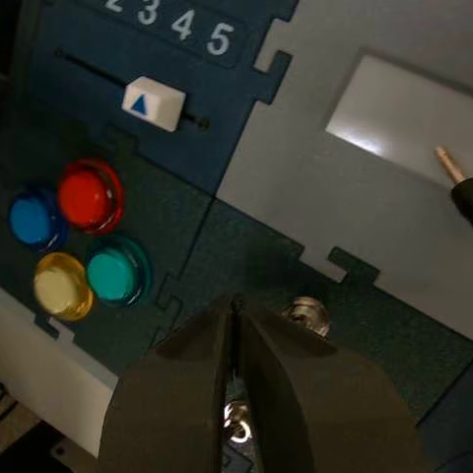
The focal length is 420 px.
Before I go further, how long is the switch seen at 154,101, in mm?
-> 20 mm.
